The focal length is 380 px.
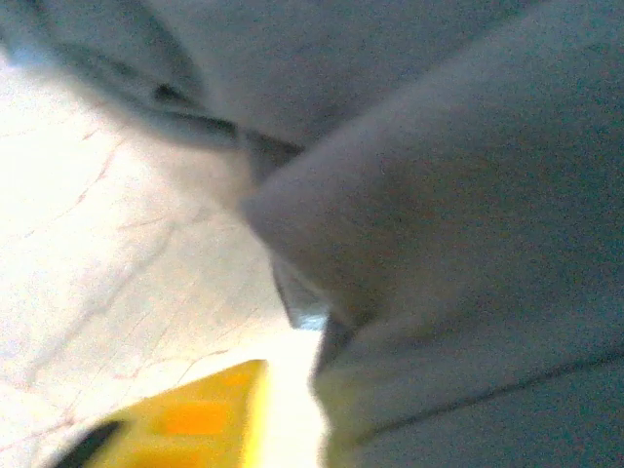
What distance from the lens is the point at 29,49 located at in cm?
10.3

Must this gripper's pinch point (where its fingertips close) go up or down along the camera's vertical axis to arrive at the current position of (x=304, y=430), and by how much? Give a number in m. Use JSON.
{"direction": "down", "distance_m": 0.039}

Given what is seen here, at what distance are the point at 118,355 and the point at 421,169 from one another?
0.347 feet

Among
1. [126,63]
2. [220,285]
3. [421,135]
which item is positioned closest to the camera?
[421,135]

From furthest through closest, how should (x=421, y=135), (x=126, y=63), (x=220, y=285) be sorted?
(x=220, y=285), (x=126, y=63), (x=421, y=135)

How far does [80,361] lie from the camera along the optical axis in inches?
4.58

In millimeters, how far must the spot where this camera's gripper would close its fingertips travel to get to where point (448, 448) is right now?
40

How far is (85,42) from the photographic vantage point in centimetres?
10.5

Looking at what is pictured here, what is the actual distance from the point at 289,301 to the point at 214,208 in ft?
0.13

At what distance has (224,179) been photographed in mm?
126

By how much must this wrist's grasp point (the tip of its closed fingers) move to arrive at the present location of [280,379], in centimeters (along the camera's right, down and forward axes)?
(-1.0, 1.7, 4.6)

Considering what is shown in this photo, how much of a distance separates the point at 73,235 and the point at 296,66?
8.4 centimetres

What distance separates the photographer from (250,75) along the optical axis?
11.7 centimetres

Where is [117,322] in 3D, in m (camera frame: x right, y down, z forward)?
(-0.059, 0.027, 0.119)

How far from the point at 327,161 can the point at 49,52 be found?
0.08 meters

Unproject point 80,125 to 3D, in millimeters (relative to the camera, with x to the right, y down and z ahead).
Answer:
(-66, -32, 111)

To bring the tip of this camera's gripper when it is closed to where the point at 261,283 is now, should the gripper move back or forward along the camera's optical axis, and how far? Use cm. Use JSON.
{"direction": "forward", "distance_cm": 4.1}

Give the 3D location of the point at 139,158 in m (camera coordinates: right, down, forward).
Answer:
(-0.051, -0.024, 0.117)

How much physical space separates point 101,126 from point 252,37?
2.04 inches

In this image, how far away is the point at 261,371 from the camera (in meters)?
0.08

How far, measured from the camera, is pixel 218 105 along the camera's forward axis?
0.385 ft

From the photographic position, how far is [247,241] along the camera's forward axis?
0.13 meters

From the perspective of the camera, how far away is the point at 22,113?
106 millimetres

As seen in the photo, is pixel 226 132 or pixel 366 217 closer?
pixel 366 217

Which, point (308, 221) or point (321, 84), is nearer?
point (308, 221)

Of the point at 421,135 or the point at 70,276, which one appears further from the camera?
the point at 70,276

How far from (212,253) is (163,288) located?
19 mm
